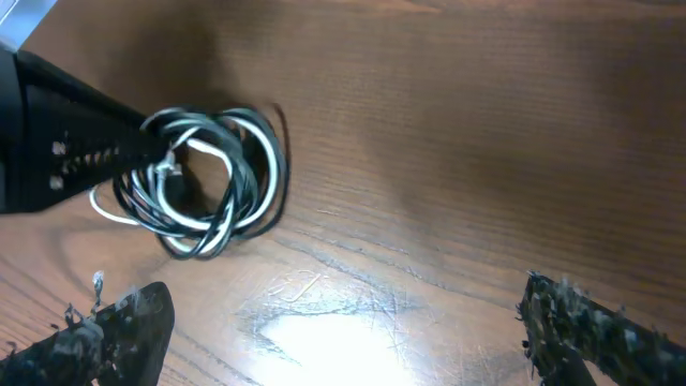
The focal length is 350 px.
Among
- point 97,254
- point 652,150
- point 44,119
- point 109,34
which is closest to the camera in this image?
point 44,119

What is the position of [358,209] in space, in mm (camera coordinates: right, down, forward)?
(12, 11, 220)

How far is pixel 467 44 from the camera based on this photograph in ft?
0.704

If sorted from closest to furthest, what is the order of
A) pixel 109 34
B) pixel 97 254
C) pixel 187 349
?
pixel 187 349
pixel 97 254
pixel 109 34

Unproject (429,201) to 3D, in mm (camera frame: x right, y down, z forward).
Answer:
(54, 6, 209)

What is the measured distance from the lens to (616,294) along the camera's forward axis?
178 millimetres

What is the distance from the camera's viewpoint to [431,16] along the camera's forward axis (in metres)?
0.223

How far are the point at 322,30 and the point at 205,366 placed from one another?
245 mm

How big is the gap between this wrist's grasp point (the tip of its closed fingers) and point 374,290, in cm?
12.1

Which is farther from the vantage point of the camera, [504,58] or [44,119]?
[504,58]

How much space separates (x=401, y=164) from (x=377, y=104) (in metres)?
0.043

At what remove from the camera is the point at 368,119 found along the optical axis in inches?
8.88

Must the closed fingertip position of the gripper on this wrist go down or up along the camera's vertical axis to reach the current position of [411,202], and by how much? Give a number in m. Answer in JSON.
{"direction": "up", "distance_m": 0.028}

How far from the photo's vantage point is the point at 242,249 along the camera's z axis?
23.8cm

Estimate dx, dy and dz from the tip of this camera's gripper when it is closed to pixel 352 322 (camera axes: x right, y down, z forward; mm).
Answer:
(8, 45, 118)

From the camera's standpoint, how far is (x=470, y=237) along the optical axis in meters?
0.201

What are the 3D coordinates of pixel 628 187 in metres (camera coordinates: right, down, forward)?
(0.153, -0.002, 0.183)

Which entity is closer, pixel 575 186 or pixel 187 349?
pixel 575 186

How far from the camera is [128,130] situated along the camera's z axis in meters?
0.207

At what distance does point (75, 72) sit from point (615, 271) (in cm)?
42.1

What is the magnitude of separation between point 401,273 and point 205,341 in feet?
0.469

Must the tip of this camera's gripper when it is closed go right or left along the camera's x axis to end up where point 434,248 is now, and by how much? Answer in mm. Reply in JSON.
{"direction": "right", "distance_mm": 56}

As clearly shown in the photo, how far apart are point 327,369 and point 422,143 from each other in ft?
0.496

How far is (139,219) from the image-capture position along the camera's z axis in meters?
0.239

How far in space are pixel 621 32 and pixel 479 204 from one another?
0.404 ft

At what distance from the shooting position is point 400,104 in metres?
0.221

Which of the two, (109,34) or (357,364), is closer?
(357,364)
